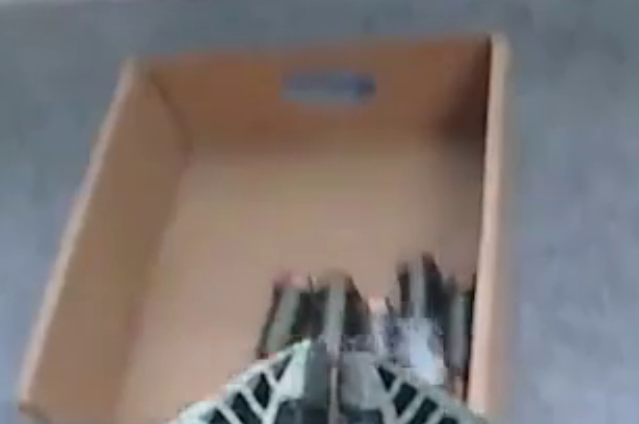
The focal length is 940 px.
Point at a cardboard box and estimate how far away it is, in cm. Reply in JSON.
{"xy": [246, 169], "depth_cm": 49.5}
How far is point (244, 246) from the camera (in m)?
0.47
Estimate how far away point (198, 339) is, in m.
0.44
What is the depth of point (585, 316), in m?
0.41
